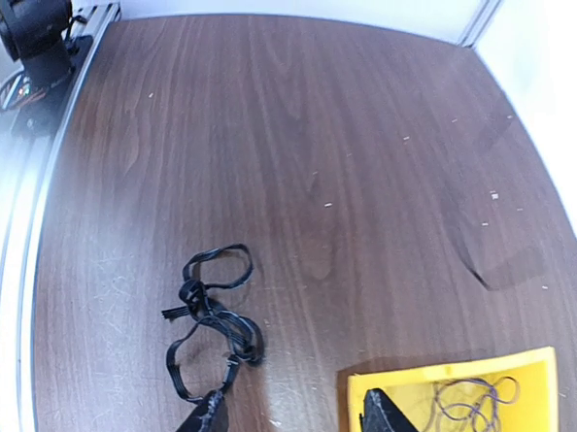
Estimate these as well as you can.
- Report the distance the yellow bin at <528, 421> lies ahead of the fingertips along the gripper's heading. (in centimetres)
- 5.9 centimeters
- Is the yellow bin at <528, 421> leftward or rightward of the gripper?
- Right
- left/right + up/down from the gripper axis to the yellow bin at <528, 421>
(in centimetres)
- Right 21.2 centimeters, down 15.3 centimeters
